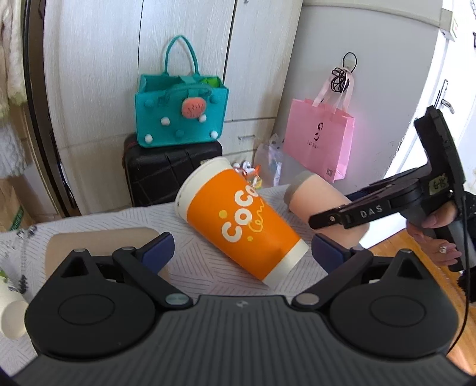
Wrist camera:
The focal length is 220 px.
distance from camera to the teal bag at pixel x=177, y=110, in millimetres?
Looks like 626mm.

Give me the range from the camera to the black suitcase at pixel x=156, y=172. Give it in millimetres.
It's 693mm away.

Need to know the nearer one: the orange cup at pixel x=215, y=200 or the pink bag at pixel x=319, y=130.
The orange cup, I think.

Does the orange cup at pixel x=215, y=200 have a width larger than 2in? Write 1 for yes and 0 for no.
1

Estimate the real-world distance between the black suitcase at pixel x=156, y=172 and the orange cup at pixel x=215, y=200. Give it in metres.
Approximately 0.542m.

